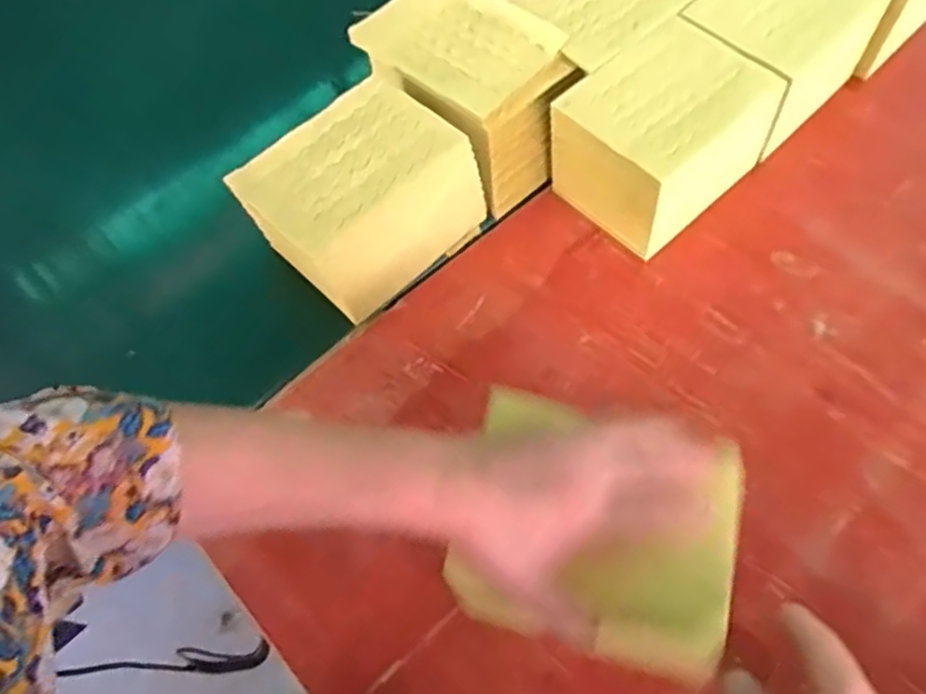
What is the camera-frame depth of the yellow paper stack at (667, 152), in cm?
64.6
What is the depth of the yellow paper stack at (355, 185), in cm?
61.8
